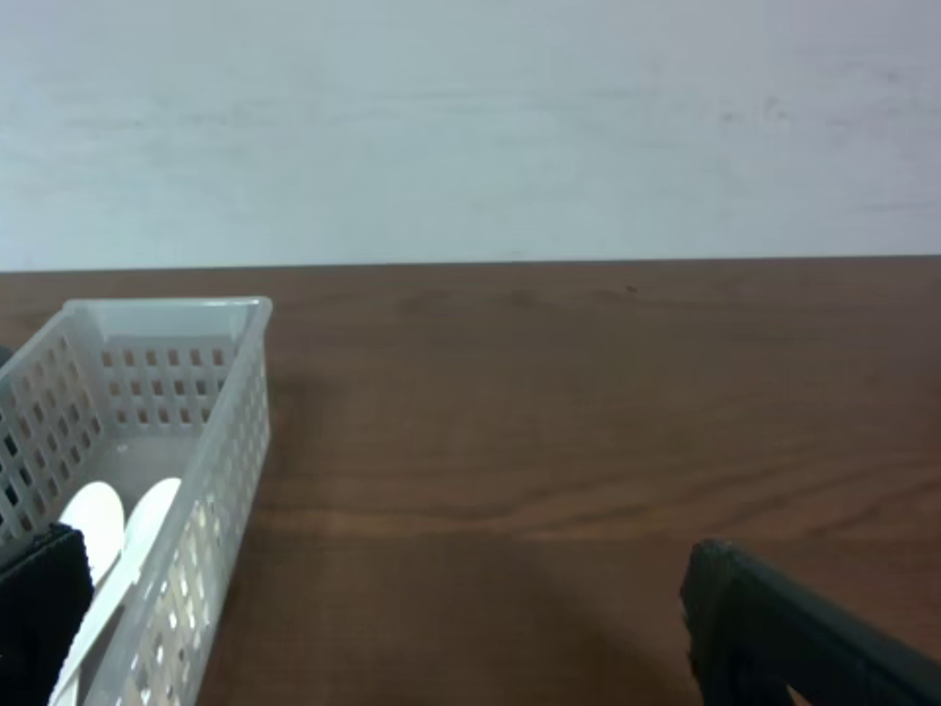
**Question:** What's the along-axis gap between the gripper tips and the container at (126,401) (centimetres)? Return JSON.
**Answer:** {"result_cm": 26.3}

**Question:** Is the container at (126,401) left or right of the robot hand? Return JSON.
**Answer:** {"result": "left"}

